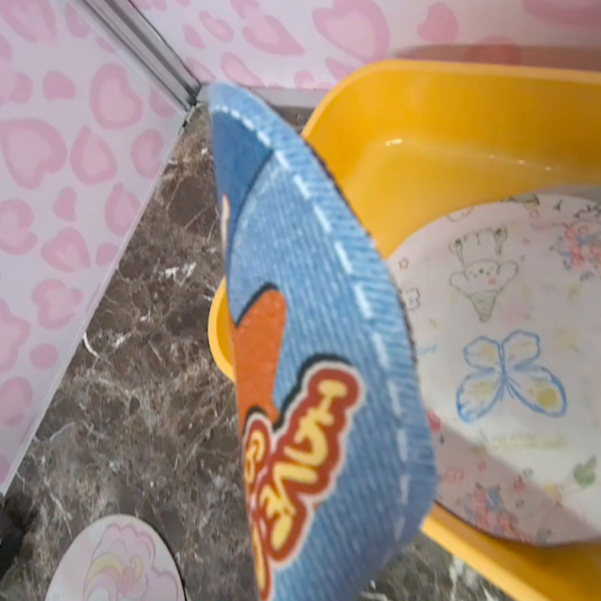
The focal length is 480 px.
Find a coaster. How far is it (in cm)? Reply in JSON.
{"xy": [548, 339], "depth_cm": 28.8}
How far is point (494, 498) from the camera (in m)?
0.266
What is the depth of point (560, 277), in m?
0.295
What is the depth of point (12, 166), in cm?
53.0
